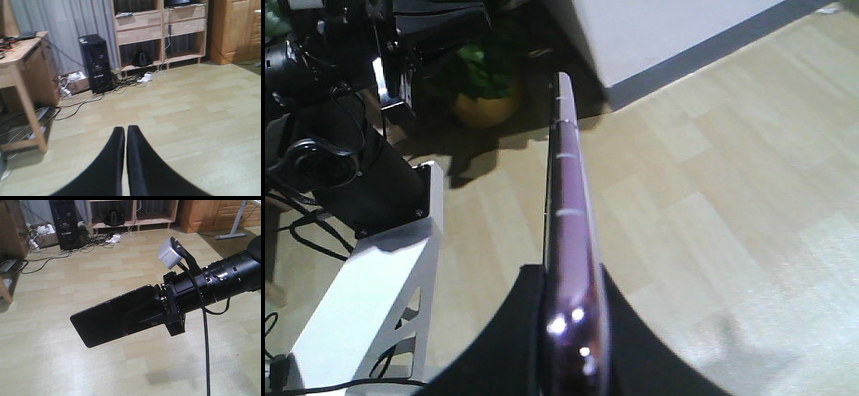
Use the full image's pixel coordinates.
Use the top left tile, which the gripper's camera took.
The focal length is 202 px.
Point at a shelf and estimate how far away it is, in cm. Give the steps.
Pixel: (140, 34)
Edge pixels: (115, 37), (205, 37)
Size in pixels = 205 - 115 = 90 px
True size ~ 119.1 cm
Depth = focal length * true size / size in pixels = 202 * 119.1 / 90 = 267.3 cm
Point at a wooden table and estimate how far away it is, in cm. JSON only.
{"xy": [24, 53], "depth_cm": 140.7}
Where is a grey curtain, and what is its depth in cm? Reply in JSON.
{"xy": [61, 24], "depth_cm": 262.2}
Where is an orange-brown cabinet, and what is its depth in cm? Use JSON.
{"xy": [232, 33], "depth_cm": 250.4}
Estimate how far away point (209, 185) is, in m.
1.122
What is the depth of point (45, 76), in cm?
206.4
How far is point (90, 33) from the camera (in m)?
2.739
